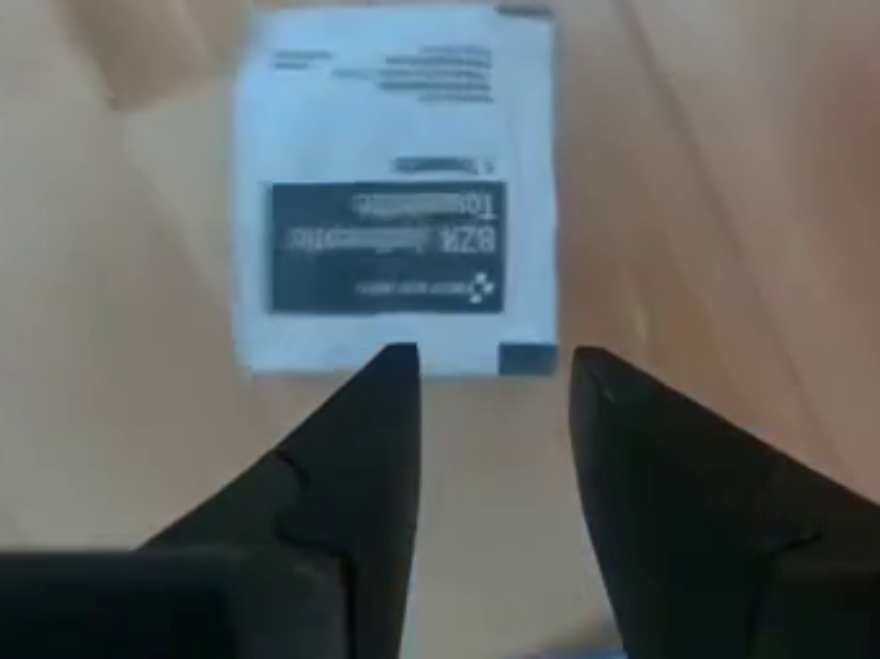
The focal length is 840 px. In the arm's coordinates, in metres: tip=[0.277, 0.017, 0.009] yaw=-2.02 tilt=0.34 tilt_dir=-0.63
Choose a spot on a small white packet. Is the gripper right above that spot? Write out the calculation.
Small white packet: pixel (397, 214)
Going straight down, the gripper lands at: (478, 353)
Gap right in the image ≈ -0.012 m
Gap up in the image ≈ 0.021 m
Image right, in the arm's axes = (cos(yaw), sin(yaw)) = (cos(-2.02), sin(-2.02)) = (-0.434, -0.901)
Image up, in the arm's axes = (-sin(yaw), cos(yaw)) = (0.901, -0.434)
Move = gap right × image right + gap up × image up = -0.012 × (-0.434, -0.901) + 0.021 × (0.901, -0.434) = (0.024, 0.002) m
New position = tip + move = (0.277, 0.017) + (0.024, 0.002) = (0.301, 0.019) m
Length of the move = √(0.024² + 0.002²) = 0.024 m
Lined up (within 0.02 m)? 0.024 ≥ 0.02, so no
